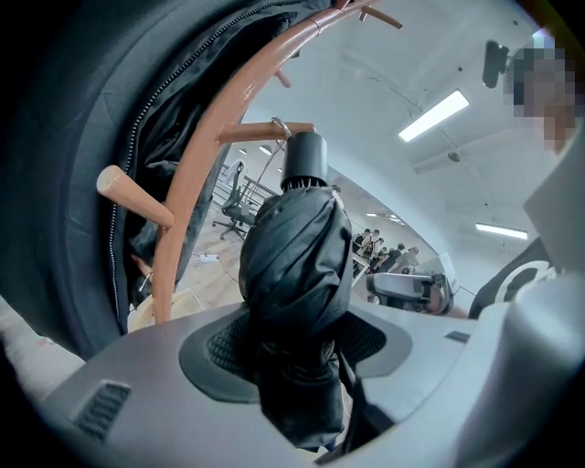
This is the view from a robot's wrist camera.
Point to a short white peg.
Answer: Not in this picture.
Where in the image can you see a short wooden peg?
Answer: (260, 132)
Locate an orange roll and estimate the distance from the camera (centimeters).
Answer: No orange roll in this image.
